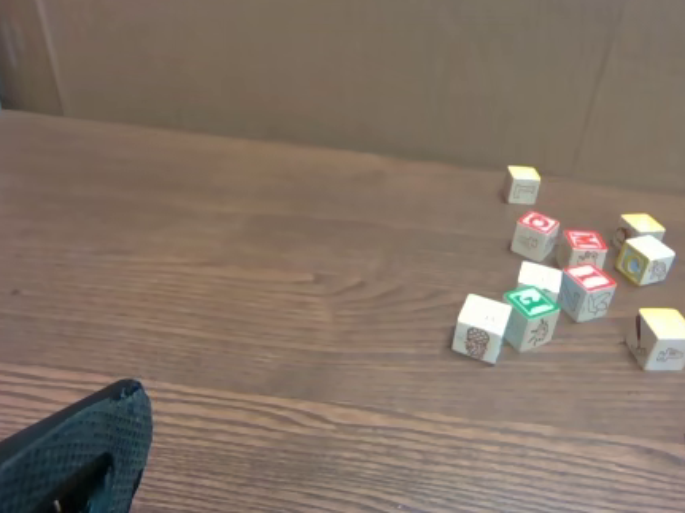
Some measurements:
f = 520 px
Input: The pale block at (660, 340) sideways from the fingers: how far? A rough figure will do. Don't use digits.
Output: right: one hundred sixty-two millimetres
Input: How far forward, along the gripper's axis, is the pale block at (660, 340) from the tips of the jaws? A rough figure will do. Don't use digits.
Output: one hundred ninety-nine millimetres
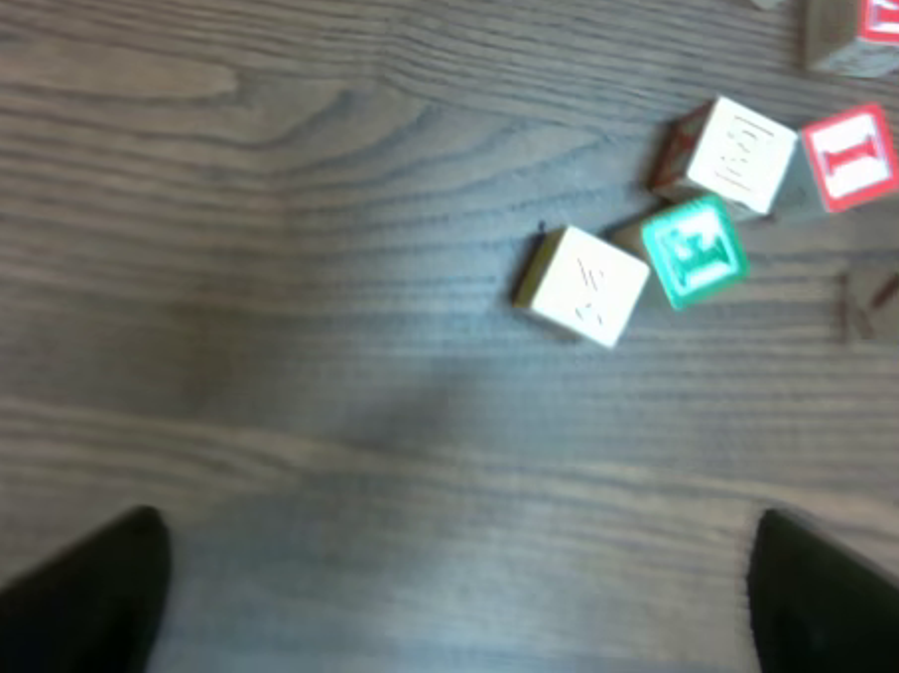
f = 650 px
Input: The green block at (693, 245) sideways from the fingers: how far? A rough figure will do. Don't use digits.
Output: right: seventy-nine millimetres
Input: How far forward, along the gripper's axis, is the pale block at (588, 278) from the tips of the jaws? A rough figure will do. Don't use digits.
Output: one hundred eighteen millimetres
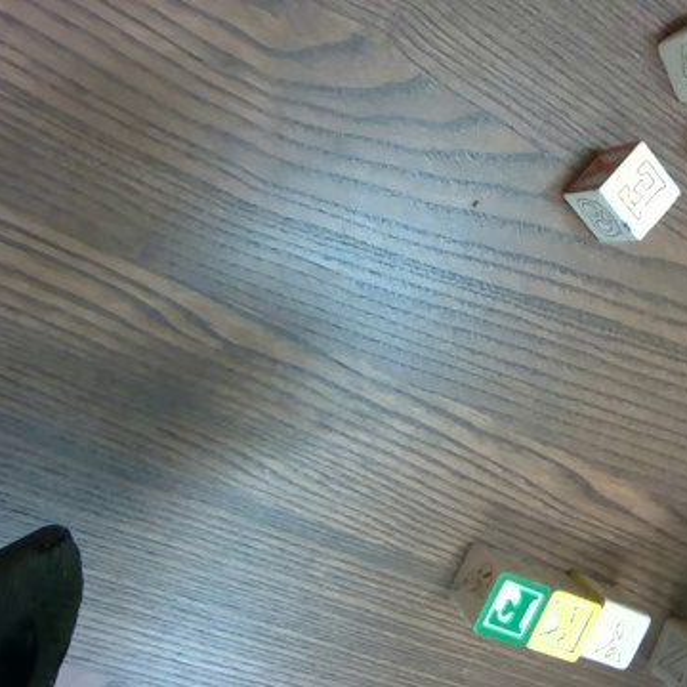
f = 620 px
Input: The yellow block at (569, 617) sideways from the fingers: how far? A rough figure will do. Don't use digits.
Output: right: eighty millimetres
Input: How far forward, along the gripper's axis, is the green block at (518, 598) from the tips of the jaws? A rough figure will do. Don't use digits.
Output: one hundred twenty-four millimetres
